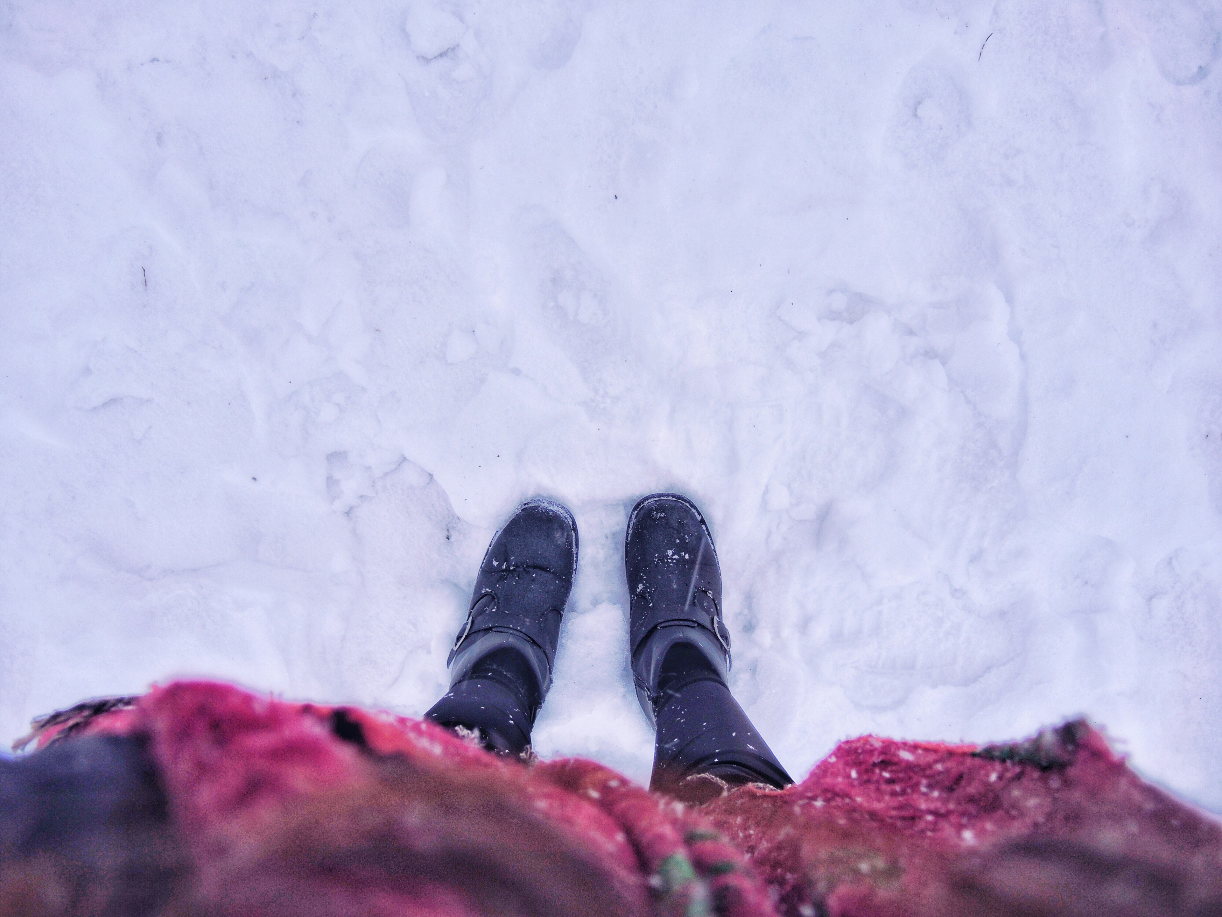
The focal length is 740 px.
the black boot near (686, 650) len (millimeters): 290
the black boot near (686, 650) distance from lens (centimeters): 75.1
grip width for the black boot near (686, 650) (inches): 3.9
